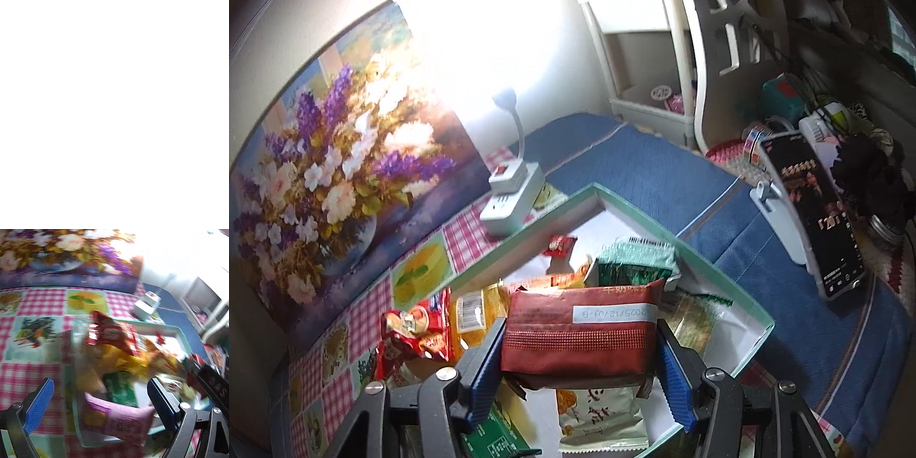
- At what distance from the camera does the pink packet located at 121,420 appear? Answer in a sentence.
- The camera sees the pink packet located at 121,420 at a depth of 5.2 in.
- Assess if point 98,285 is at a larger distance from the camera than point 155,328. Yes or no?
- Yes.
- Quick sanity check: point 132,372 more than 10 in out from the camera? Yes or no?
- No.
